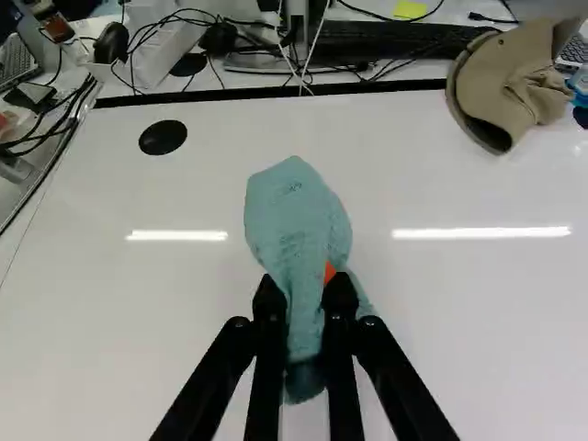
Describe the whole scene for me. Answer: A black gripper reaches over a glossy white table, with a crumpled teal cloth at its fingers. A tan fabric hat sits near the table's far right edge, and a round black disc lies toward the left. Beyond the table are tangled black cables, a dark keyboard and other electronics.
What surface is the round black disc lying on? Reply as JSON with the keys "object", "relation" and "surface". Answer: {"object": "round black disc", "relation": "on", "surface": "white table"}
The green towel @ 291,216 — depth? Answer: 5.4 in
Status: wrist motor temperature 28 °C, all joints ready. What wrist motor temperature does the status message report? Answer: 28 °C
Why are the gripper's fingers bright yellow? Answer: The gripper's fingers are black, not yellow.
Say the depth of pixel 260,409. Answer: 3.3 in
